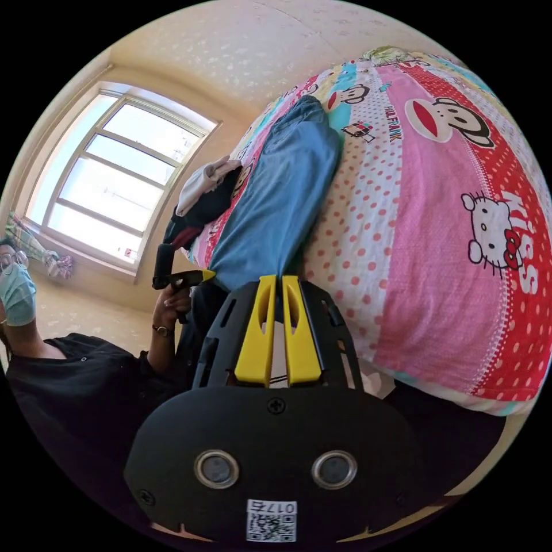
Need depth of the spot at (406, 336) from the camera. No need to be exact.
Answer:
10 centimeters.
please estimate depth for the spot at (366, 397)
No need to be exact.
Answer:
4 centimeters.
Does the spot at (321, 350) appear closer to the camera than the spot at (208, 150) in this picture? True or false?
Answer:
True.
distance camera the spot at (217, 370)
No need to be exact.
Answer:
6 centimeters.
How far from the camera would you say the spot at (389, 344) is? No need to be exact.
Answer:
11 centimeters.
